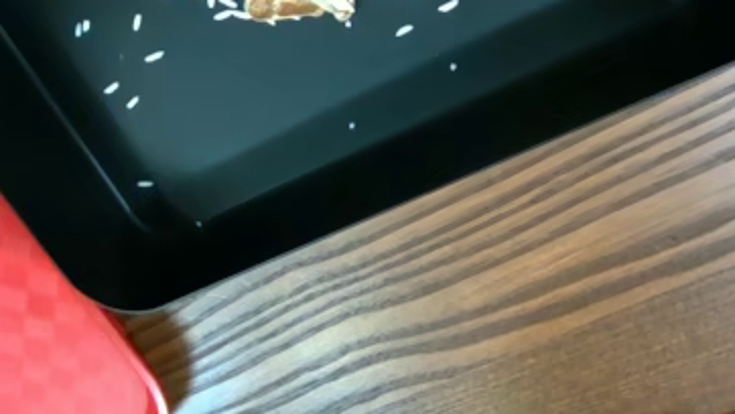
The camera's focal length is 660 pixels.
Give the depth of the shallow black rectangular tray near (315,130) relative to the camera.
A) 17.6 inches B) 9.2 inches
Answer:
B)
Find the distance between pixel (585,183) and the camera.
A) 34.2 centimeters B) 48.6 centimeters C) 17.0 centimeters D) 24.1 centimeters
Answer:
D)
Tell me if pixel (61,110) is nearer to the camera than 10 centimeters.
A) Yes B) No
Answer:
B)
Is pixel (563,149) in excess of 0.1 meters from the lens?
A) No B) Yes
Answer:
B)
